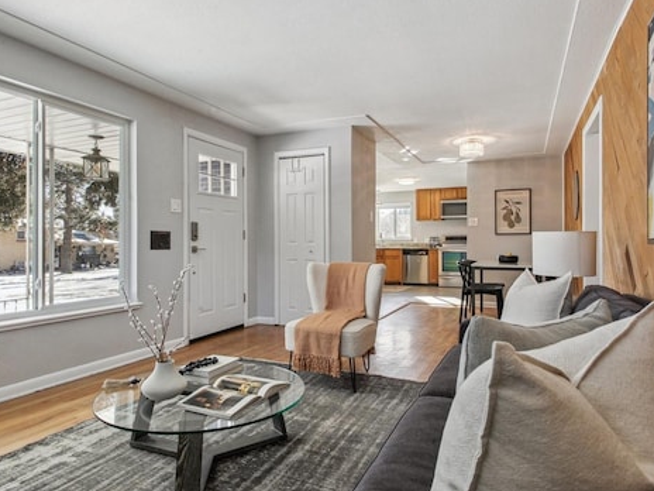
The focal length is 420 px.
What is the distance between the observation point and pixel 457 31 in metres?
2.70

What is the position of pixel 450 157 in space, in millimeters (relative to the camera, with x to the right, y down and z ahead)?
(1961, -1401, 6632)

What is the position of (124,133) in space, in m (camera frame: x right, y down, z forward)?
(-1.80, -1.00, 3.74)

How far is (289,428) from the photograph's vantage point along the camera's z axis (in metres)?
2.37

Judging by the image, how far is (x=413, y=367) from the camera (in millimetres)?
3518

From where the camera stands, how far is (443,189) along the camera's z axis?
1006cm

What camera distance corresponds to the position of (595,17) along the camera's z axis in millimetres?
2437

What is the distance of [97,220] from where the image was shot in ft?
11.7

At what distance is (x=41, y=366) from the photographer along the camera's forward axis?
119 inches

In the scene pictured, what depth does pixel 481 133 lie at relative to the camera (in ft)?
17.2

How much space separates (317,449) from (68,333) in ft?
7.27

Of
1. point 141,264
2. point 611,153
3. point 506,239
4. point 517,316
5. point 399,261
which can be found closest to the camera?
point 517,316

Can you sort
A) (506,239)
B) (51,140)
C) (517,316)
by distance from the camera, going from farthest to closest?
(506,239) > (51,140) > (517,316)

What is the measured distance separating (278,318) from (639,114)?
166 inches

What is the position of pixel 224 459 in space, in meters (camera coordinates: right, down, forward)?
(-0.49, 1.01, 2.03)

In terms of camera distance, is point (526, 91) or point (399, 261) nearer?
point (526, 91)

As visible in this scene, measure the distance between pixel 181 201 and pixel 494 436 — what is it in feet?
13.3

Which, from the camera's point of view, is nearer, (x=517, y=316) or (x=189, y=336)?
(x=517, y=316)

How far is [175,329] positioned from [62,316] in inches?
45.9

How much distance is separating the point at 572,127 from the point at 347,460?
4.63 m

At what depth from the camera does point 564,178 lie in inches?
250

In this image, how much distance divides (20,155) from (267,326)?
10.3ft

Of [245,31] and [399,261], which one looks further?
[399,261]
